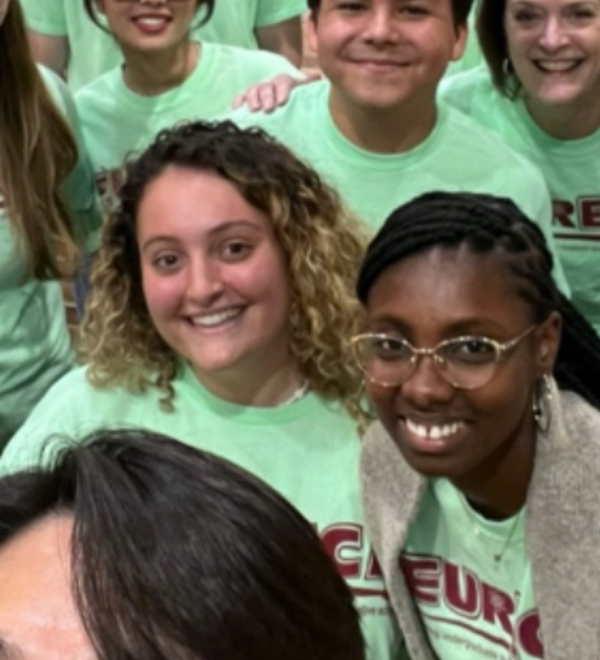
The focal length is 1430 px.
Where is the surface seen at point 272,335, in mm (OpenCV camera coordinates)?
(-38, 8, 2016)

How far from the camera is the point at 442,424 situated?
1.71 m

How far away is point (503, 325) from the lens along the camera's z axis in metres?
1.70

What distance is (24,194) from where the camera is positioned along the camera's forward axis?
8.60 feet

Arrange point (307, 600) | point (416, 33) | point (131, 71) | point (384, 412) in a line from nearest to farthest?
point (307, 600)
point (384, 412)
point (416, 33)
point (131, 71)

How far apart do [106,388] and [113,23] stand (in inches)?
42.8

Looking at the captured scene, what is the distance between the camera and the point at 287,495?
6.40ft

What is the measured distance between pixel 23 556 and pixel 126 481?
0.32 ft

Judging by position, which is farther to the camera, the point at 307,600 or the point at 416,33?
the point at 416,33

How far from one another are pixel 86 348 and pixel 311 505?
414 mm

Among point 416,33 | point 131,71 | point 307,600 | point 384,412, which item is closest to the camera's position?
point 307,600

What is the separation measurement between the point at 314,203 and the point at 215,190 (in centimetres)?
15

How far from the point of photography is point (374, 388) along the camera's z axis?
176 cm

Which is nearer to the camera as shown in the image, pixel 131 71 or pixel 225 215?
pixel 225 215

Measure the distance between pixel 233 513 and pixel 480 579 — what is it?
88 cm

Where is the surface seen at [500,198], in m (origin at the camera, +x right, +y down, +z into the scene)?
(0.27, -0.17, 1.87)

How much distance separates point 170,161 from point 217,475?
40.5 inches

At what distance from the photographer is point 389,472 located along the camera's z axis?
74.9 inches

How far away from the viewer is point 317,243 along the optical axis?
6.62 ft

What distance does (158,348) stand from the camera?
2.08m

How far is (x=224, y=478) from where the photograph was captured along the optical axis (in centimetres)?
108

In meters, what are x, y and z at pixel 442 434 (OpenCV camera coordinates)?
(0.17, 0.12, 1.72)

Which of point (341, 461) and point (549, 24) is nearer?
point (341, 461)
